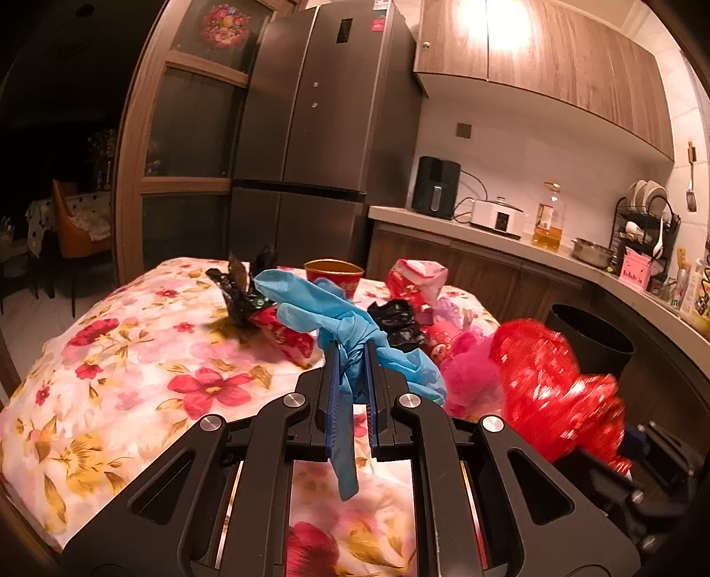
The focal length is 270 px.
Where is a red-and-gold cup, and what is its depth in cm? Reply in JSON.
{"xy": [333, 273], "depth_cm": 36.2}
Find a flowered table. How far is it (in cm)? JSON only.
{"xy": [132, 363], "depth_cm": 20.4}
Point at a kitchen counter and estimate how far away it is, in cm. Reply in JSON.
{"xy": [526, 247], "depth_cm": 82.9}
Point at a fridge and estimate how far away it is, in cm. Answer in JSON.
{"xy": [320, 147], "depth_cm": 95.2}
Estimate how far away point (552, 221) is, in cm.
102.2
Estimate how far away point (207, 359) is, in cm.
25.4
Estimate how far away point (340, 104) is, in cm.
87.2
